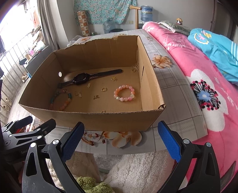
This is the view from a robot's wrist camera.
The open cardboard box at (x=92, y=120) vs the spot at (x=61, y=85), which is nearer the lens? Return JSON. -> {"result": "open cardboard box at (x=92, y=120)"}
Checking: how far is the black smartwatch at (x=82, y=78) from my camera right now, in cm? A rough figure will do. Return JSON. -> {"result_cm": 26}
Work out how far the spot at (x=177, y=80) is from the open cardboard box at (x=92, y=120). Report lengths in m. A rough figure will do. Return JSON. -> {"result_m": 0.24}
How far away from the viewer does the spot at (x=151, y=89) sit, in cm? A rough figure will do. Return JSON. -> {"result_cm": 13}
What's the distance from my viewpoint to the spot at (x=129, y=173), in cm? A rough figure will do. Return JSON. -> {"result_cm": 17}
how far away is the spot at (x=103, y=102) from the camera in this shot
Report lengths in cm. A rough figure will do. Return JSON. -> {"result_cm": 23}
